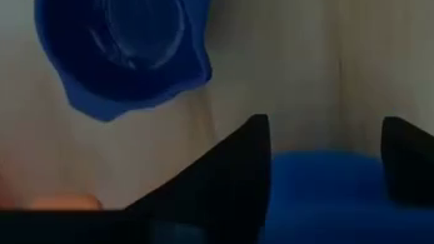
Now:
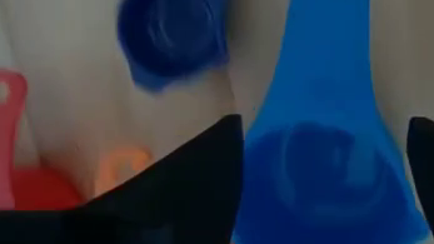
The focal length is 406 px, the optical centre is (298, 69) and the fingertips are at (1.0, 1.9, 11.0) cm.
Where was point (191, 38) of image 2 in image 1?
[155, 42]
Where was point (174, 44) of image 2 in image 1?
[128, 51]
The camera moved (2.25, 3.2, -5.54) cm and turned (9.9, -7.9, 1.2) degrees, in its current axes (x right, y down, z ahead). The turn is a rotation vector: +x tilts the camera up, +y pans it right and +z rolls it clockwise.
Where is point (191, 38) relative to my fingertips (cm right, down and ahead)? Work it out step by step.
Match in image 1: (155, 42)
Lens distortion: small
With the camera's turn undone = (155, 42) rotated by (-9.9, 7.9, -1.2) degrees = (215, 114)
Shift in y = 114 - 38 = 76 px
Pixels from centre = 114 - 69 = 45 px
Depth = (focal length * move down - pixels from centre * move ahead) / shift = (406 * 3.2 - 45 * (-5.54)) / 76 = (1299.2 - (-249.3)) / 76 = 1548.5 / 76 = 20.4 cm
Right of the camera = (x - centre x) * depth / focal length = (191 - 298) * 20.4 / 406 = -5.4 cm
Down from the camera = (y - centre y) * depth / focal length = (38 - 69) * 20.4 / 406 = -1.6 cm
From the fingertips = (right, down, depth) - fingertips = (-5.4, -1.6, 20.4) - (1.0, 1.9, 11.0) = (-6.4, -3.5, 9.4) cm
Between the fingers? no
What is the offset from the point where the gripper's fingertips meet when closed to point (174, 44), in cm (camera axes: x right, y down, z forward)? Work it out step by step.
Match in image 1: (128, 51)
Lens distortion: small
With the camera's turn undone = (128, 51) rotated by (-9.9, 7.9, -1.2) degrees = (190, 124)
Shift in y = 124 - 44 = 80 px
Pixels from centre = 124 - 69 = 55 px
Depth = (focal length * move down - pixels from centre * move ahead) / shift = (406 * 3.2 - 55 * (-5.54)) / 80 = (1299.2 - (-304.7)) / 80 = 1603.9 / 80 = 20.0 cm
Right of the camera = (x - centre x) * depth / focal length = (174 - 298) * 20.0 / 406 = -6.1 cm
Down from the camera = (y - centre y) * depth / focal length = (44 - 69) * 20.0 / 406 = -1.2 cm
From the fingertips = (right, down, depth) - fingertips = (-6.1, -1.2, 20.0) - (1.0, 1.9, 11.0) = (-7.1, -3.1, 9.0) cm
Between the fingers? no
